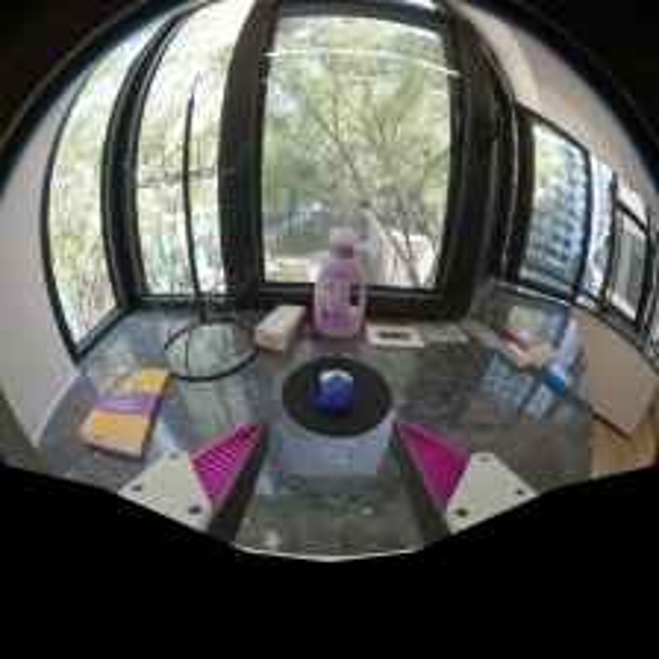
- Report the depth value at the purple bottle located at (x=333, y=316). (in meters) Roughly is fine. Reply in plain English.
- The purple bottle located at (x=333, y=316) is at a depth of 0.64 meters.
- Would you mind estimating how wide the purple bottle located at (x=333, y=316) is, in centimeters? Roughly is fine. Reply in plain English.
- In reality, the purple bottle located at (x=333, y=316) is 11 centimeters wide.
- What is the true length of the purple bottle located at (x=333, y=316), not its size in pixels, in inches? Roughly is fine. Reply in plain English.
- At full length, the purple bottle located at (x=333, y=316) measures close to 10 inches.
